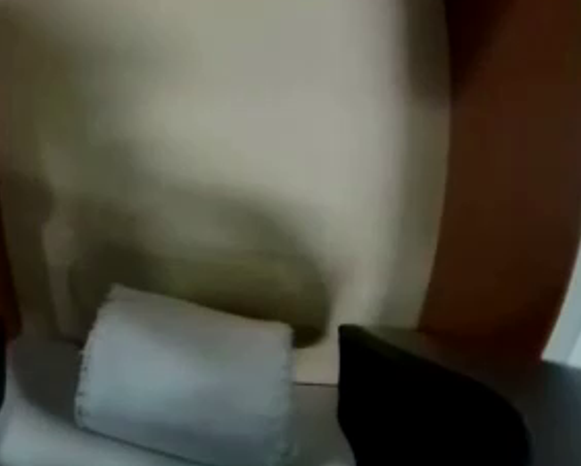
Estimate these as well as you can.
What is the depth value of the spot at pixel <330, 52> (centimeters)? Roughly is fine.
It's about 9 centimeters away.
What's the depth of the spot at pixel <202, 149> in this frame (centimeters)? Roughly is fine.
Maybe 10 centimeters.
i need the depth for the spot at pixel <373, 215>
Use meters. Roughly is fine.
The depth is 0.11 meters.
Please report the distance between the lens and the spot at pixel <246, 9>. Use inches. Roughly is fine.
Roughly 3 inches from the viewpoint.
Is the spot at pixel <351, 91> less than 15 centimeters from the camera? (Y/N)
Y.
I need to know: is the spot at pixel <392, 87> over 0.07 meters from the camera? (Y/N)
Y.
